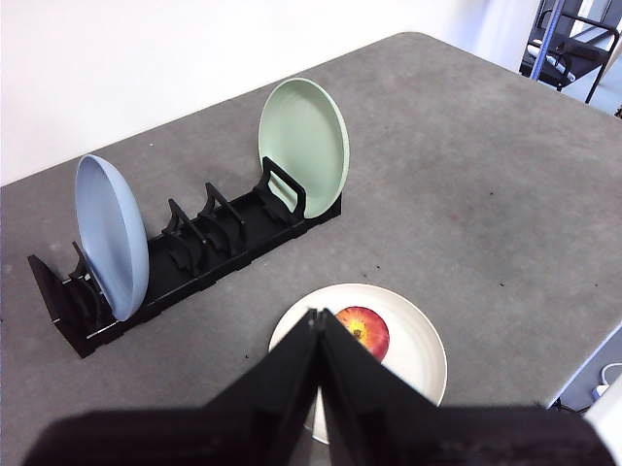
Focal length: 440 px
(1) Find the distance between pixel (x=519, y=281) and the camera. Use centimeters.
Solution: 59.9
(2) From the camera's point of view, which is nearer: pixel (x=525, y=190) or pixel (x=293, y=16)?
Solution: pixel (x=525, y=190)
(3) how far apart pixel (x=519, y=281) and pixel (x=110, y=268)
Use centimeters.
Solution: 53.9
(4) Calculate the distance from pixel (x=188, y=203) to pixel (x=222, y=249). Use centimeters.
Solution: 13.7
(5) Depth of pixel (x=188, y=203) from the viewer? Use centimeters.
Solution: 71.4
